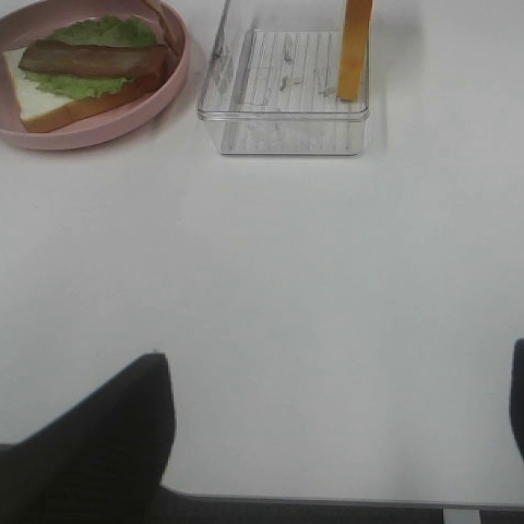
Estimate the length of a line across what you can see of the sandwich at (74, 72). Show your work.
Real size ≈ 12.6 cm
Endpoints: (15, 94), (157, 43)
Apparent size = √((157 - 15)² + (94 - 43)²) = 151 px
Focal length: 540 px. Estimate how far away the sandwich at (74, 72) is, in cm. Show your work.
Depth = focal length · real size / apparent size = 540 · 12.6 / 151 = 45.1 cm
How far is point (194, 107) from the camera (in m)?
0.484
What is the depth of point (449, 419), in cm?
32.3
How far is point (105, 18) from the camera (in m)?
0.515
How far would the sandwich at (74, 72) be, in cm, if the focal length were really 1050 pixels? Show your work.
Depth = focal length · real size / apparent size = 1050 · 12.6 / 151 = 87.6 cm
